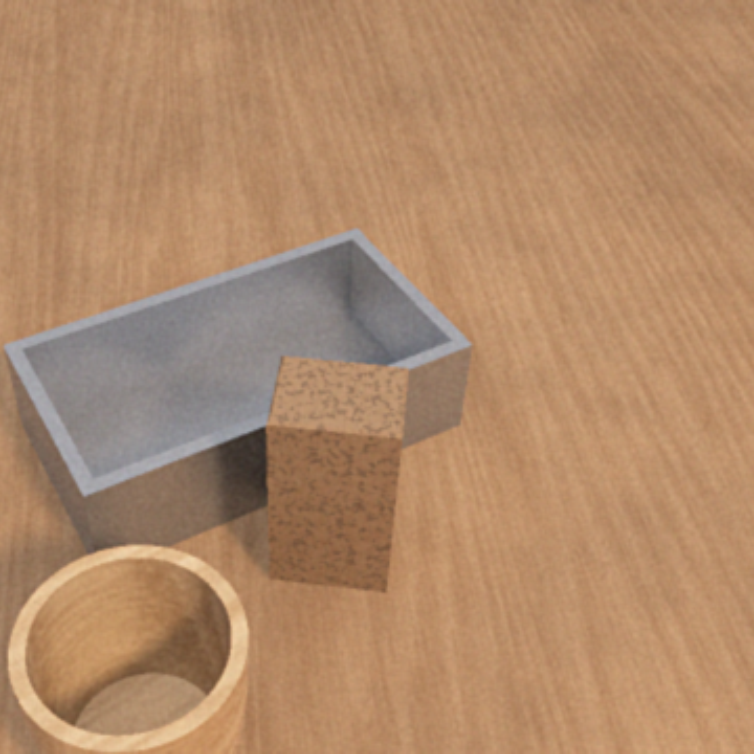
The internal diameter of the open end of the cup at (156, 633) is 0.045 m.
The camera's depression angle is 44°.
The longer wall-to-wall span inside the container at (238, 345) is 0.116 m.
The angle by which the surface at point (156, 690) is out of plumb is 90°.
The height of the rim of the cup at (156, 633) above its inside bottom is 0.044 m.
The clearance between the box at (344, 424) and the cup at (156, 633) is 0.034 m.
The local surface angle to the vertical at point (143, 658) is 10°.
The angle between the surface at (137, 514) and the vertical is 0°.
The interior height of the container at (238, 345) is 0.031 m.
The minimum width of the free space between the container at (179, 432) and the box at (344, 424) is 0.004 m.
